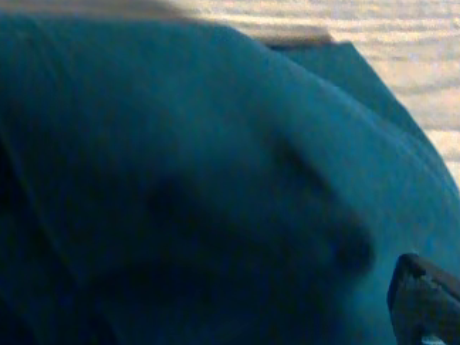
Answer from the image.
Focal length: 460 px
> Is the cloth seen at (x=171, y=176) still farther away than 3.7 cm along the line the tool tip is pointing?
yes
